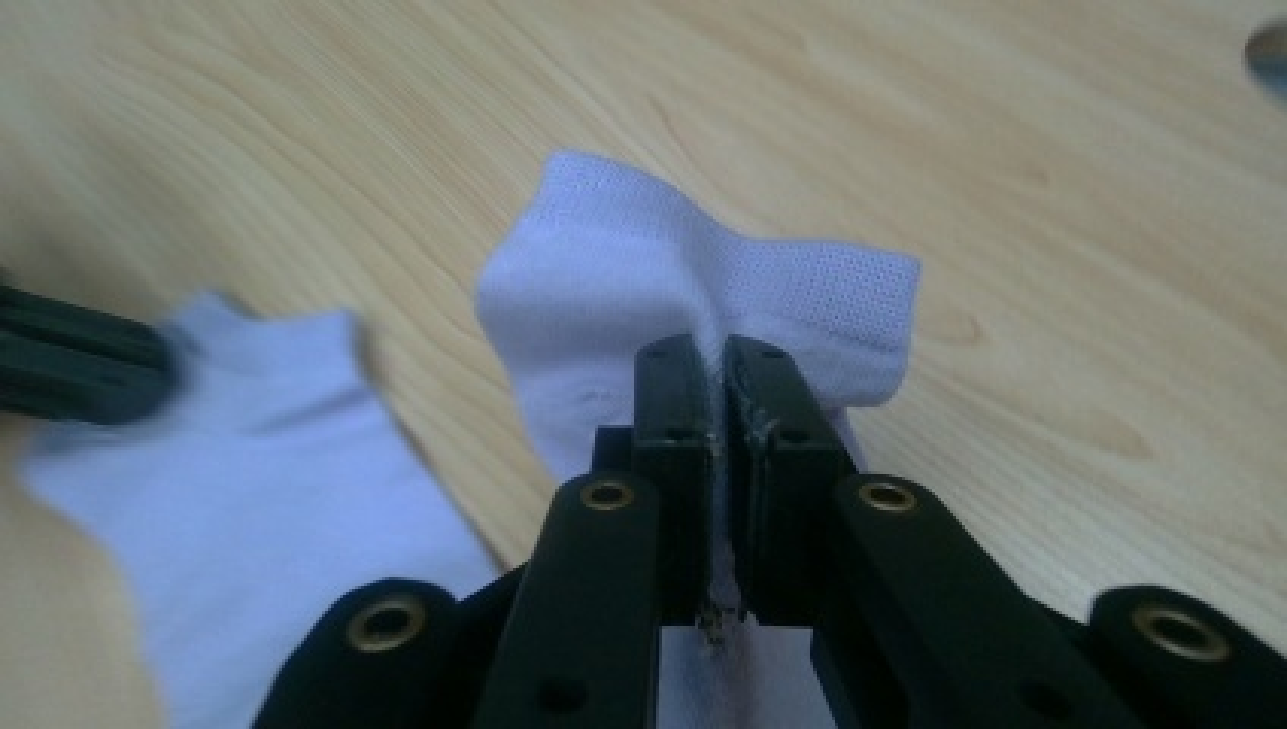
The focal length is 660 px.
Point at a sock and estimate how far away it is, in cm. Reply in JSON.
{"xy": [262, 502], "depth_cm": 18.3}
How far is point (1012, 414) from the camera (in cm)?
18.2
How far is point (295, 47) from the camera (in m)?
0.270
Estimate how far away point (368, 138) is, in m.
0.245
